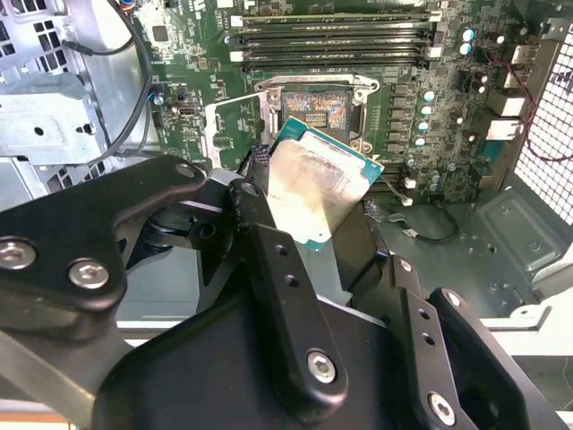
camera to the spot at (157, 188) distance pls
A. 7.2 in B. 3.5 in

B

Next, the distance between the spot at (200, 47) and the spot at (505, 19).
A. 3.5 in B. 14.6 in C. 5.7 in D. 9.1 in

D

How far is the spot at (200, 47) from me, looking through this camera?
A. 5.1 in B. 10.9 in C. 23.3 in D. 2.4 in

B

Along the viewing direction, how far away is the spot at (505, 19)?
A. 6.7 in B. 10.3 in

B

